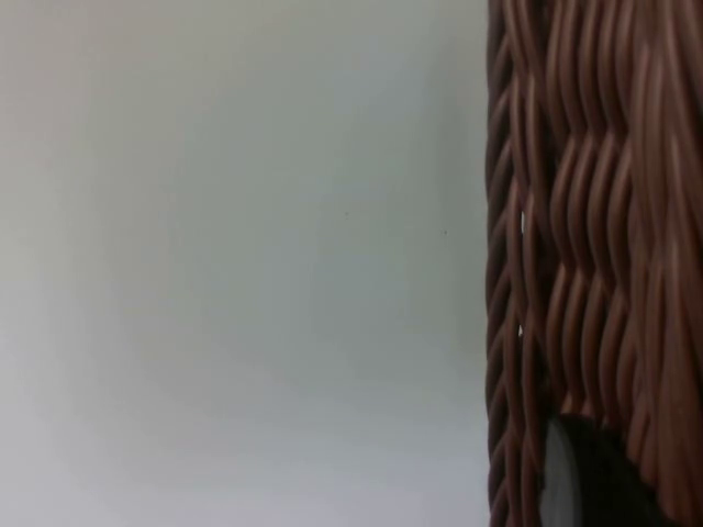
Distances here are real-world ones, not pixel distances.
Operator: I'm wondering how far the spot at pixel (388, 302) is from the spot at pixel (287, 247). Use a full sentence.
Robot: The spot at pixel (287, 247) and the spot at pixel (388, 302) are 6.4 cm apart.
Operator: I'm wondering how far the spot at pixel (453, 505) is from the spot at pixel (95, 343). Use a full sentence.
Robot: The spot at pixel (95, 343) and the spot at pixel (453, 505) are 21.2 cm apart.
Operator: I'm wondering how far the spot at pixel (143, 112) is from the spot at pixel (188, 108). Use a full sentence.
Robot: The spot at pixel (188, 108) and the spot at pixel (143, 112) are 2.1 cm apart.
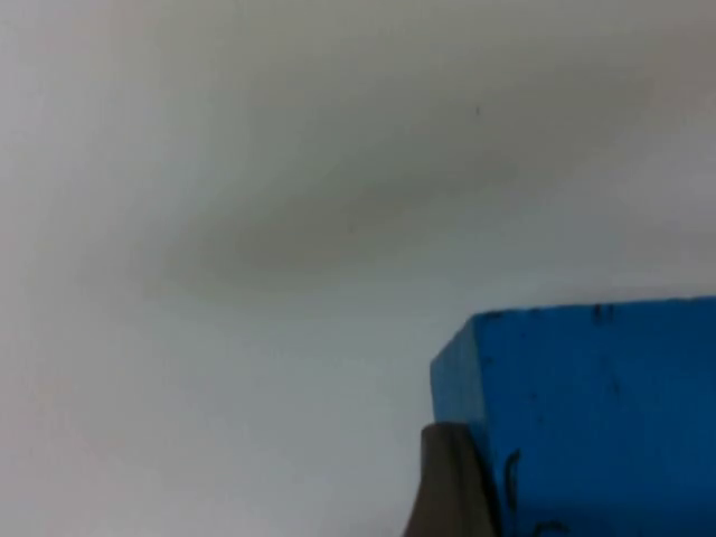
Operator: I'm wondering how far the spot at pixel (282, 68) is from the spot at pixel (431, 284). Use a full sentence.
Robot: The spot at pixel (431, 284) and the spot at pixel (282, 68) are 7.0 cm apart.
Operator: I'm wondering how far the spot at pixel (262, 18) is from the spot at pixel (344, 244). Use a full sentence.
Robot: The spot at pixel (344, 244) and the spot at pixel (262, 18) are 6.7 cm apart.
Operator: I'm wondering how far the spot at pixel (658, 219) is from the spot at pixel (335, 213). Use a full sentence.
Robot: The spot at pixel (335, 213) and the spot at pixel (658, 219) are 7.8 cm apart.
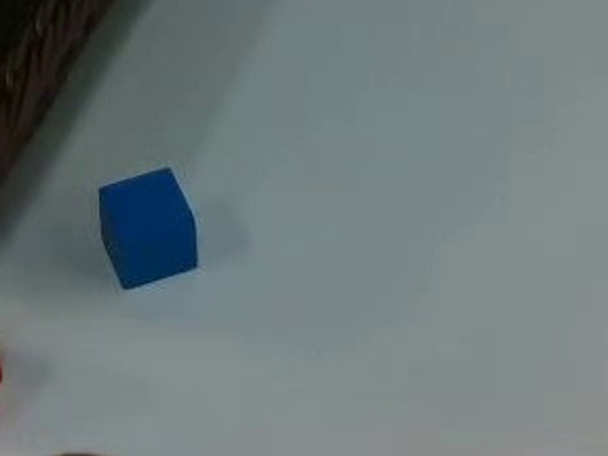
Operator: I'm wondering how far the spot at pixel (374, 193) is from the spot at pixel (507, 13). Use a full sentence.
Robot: The spot at pixel (507, 13) and the spot at pixel (374, 193) are 12.2 cm apart.
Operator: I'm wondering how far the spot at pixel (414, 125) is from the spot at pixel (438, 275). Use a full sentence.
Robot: The spot at pixel (438, 275) and the spot at pixel (414, 125) are 7.6 cm apart.
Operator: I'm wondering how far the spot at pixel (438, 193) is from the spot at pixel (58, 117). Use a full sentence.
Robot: The spot at pixel (58, 117) and the spot at pixel (438, 193) are 15.9 cm apart.
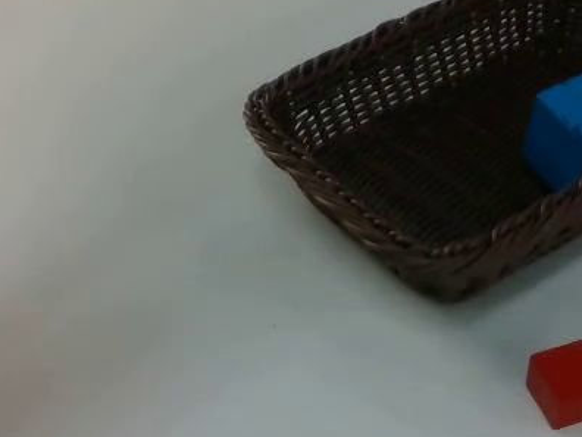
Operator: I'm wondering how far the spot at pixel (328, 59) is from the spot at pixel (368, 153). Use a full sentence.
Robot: The spot at pixel (368, 153) and the spot at pixel (328, 59) are 6.5 cm apart.
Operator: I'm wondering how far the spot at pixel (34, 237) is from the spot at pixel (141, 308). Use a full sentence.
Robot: The spot at pixel (141, 308) and the spot at pixel (34, 237) are 9.6 cm apart.
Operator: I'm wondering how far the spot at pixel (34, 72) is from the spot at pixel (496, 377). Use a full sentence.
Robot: The spot at pixel (496, 377) and the spot at pixel (34, 72) are 42.1 cm apart.
